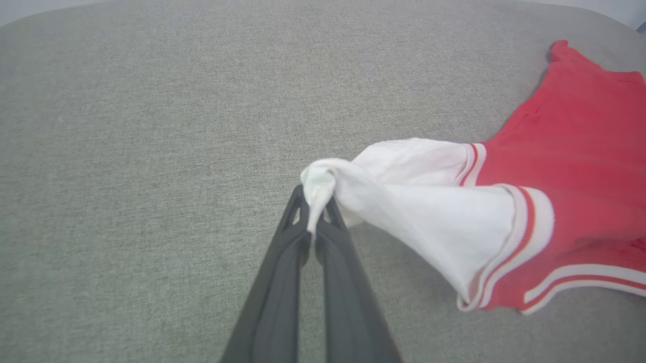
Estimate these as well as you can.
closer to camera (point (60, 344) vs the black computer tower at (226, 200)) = No black computer tower visible
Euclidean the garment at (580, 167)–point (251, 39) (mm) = 306
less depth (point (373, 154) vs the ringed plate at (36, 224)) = Ringed plate not found
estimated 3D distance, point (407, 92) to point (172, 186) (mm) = 203
